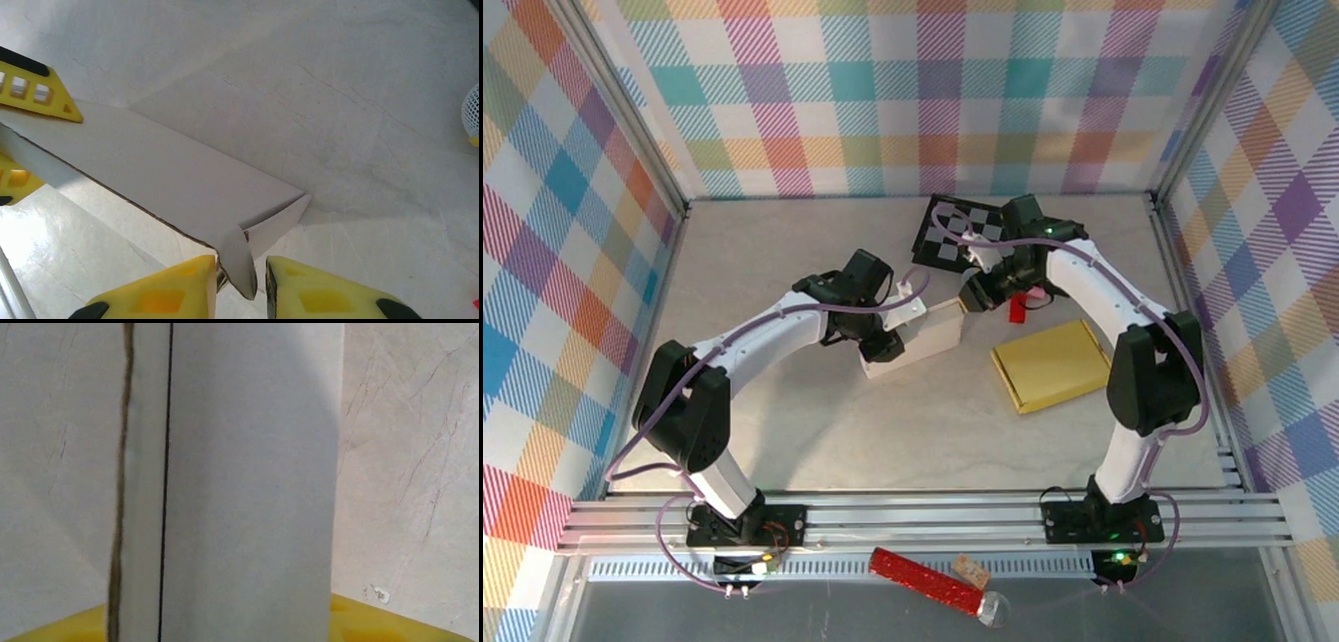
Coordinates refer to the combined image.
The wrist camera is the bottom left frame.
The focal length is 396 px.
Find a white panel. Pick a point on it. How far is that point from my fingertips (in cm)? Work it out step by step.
Where the fingertips would meet: at (230, 608), depth ≈ 9.3 cm
White panel: at (243, 469), depth ≈ 6.4 cm
Forward = object depth - fingertip depth = 6.4 - 9.3 = -2.9 cm
Right of the fingertips ≈ 0.2 cm
Down from the fingertips ≈ -3.4 cm
Total distance = sqrt(forward^2 + right^2 + down^2) = sqrt((-2.9)^2 + 0.2^2 + (-3.4)^2) = 4.5 cm
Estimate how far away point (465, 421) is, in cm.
18.7
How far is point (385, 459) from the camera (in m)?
0.19
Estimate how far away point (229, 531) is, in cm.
6.4
